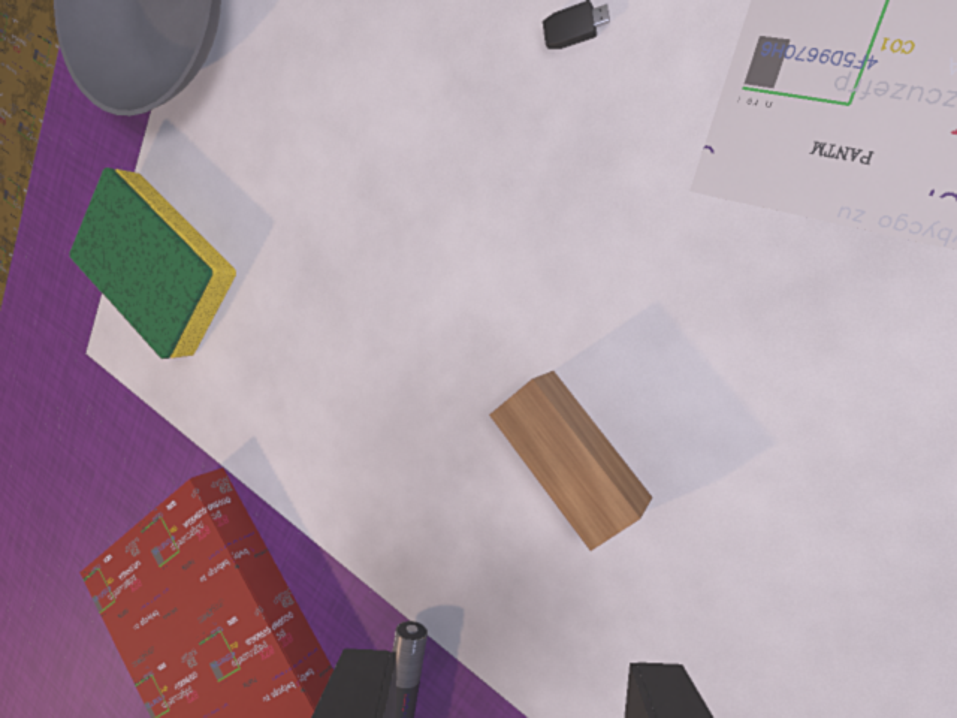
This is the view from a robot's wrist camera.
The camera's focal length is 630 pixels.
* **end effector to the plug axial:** 0.193 meters
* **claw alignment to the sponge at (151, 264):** left: 0.212 meters, up: 0.079 meters
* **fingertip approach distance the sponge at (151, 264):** 0.279 meters
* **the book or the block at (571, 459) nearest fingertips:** the block
